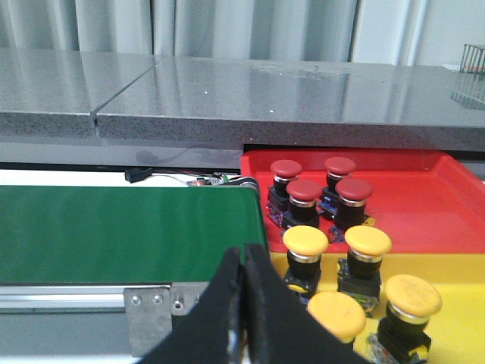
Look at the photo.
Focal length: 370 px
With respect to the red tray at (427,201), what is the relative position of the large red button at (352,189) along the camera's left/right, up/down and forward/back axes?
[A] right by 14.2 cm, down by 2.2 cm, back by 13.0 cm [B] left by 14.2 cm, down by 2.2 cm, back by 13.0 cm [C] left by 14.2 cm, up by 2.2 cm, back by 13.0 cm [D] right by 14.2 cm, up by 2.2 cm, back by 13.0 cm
C
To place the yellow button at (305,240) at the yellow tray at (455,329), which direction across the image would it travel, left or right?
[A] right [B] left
A
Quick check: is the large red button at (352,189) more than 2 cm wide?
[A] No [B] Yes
B
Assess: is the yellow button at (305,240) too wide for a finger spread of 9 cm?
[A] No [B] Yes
A
